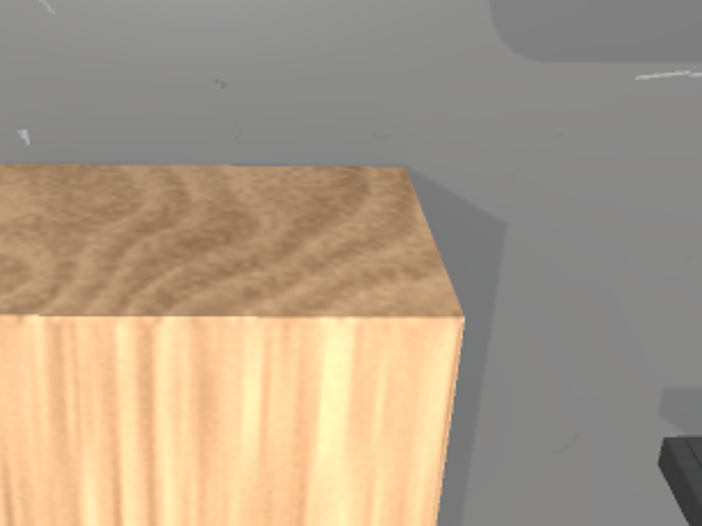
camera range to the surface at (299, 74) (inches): 4.5
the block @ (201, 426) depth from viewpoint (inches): 3.8
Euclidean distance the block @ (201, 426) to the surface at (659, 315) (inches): 2.5
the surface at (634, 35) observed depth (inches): 4.6
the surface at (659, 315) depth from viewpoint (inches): 5.3
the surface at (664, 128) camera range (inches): 4.8
